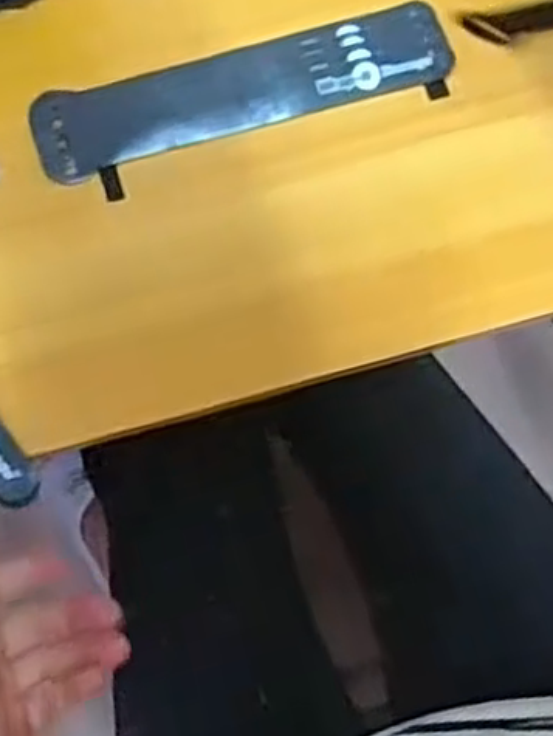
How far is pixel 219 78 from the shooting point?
470 mm

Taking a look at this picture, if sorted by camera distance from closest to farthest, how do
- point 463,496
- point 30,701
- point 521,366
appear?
point 30,701, point 463,496, point 521,366

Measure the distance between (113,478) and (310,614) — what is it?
0.14m

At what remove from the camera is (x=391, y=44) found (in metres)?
0.47

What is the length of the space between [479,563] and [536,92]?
26.0cm

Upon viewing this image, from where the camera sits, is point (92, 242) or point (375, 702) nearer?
point (92, 242)

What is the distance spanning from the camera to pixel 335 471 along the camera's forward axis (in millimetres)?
584

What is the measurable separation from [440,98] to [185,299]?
0.15m

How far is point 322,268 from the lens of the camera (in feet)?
1.52

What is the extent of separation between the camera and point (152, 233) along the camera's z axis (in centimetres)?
45.8

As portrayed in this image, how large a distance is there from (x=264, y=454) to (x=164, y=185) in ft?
0.63

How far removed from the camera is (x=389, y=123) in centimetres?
46.7

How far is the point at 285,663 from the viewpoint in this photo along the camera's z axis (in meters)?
0.58

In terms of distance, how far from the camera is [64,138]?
461 millimetres

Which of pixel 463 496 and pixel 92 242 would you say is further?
pixel 463 496

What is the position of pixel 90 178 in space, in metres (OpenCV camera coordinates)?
(-0.088, -0.090, 0.460)

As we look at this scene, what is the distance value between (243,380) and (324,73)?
0.15 m

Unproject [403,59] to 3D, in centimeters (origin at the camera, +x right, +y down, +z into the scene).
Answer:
(6.1, -14.8, 47.0)

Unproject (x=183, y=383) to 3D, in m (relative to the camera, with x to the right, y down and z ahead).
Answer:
(-0.043, 0.007, 0.454)

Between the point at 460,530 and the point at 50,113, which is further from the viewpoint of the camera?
the point at 460,530

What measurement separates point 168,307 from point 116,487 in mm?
150

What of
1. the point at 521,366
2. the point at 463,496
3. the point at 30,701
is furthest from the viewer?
the point at 521,366

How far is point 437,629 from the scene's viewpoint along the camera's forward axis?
579 mm
